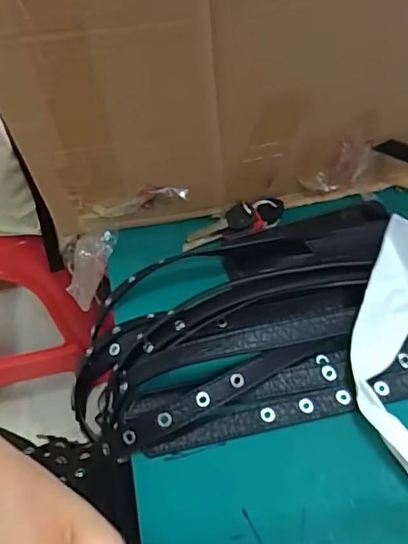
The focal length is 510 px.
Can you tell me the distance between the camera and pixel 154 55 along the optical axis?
36.1 cm

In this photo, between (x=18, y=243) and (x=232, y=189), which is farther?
(x=18, y=243)

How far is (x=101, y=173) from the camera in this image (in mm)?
454

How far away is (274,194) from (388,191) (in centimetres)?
12.2

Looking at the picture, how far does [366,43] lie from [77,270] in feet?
1.114

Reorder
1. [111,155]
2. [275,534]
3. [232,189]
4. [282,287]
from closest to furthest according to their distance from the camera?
[275,534] < [282,287] < [111,155] < [232,189]

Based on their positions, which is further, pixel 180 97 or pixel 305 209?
pixel 305 209

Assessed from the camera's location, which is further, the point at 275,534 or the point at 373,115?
the point at 373,115

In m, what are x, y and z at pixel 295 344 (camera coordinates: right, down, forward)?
(0.071, 0.055, 0.392)

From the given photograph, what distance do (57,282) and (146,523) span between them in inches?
25.02

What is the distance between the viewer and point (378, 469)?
0.353m

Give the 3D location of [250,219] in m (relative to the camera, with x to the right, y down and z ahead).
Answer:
(0.046, -0.051, 0.488)

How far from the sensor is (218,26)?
13.69 inches

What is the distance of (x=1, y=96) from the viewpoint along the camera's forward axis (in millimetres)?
377

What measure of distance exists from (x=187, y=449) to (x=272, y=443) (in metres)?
0.061

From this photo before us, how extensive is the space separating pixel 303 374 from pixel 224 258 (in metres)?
0.136

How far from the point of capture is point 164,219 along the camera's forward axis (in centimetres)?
51.0

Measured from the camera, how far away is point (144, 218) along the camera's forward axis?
0.505 m

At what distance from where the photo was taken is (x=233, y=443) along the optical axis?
37.6 cm

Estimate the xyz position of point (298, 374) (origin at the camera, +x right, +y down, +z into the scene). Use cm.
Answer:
(7.4, 7.9, 39.9)

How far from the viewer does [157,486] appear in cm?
36.7

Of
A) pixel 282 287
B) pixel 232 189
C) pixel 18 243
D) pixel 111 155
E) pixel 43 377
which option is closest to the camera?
pixel 282 287

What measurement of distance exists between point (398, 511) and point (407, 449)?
38 millimetres
